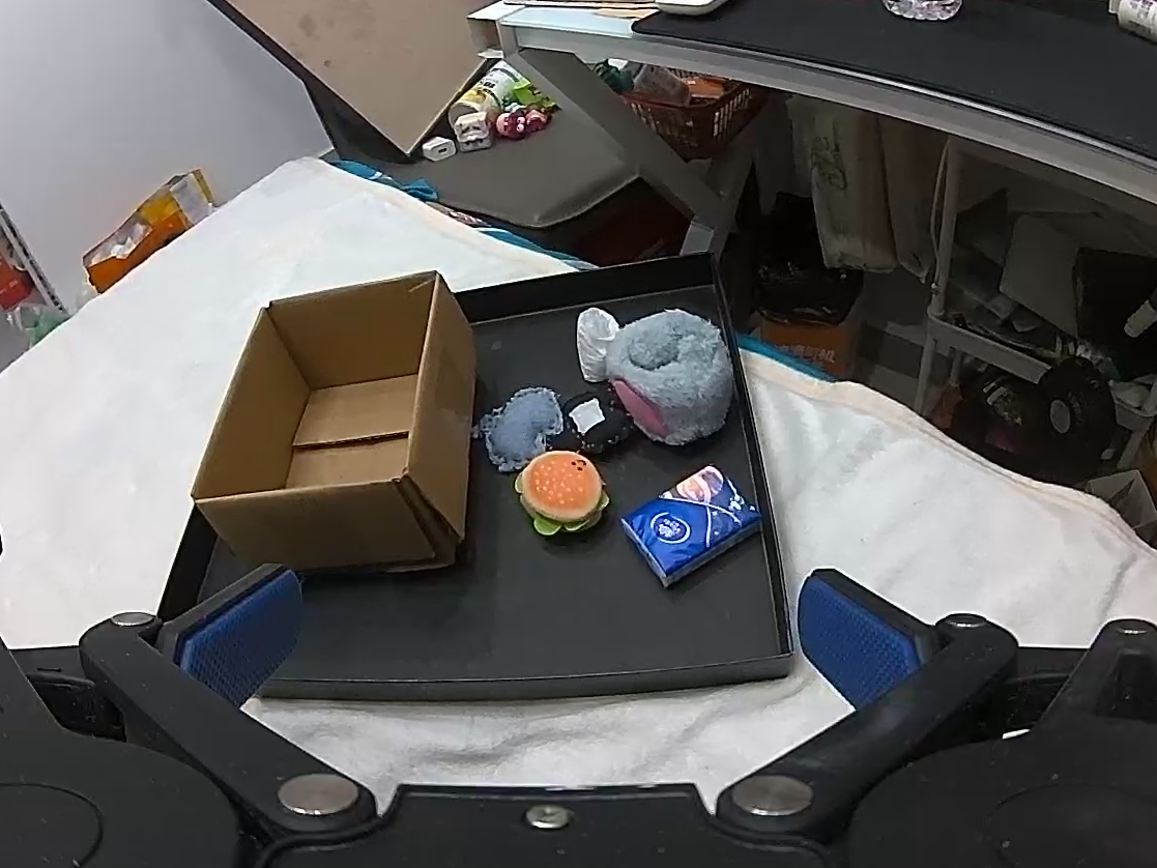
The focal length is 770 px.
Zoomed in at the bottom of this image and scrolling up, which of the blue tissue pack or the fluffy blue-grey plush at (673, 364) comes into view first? the blue tissue pack
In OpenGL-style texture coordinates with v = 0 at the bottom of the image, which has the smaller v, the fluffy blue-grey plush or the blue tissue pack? the blue tissue pack
